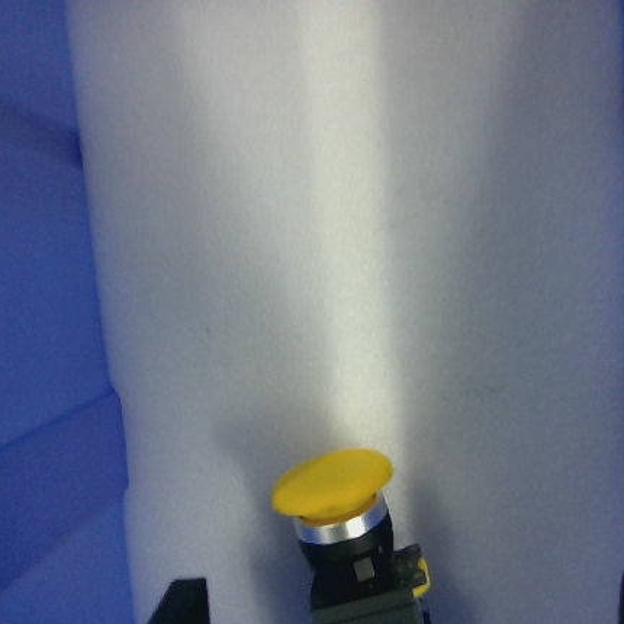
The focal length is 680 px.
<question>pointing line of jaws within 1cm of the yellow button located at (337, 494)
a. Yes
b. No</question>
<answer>b</answer>
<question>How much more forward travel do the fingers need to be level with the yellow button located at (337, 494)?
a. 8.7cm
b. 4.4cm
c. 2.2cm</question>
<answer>b</answer>
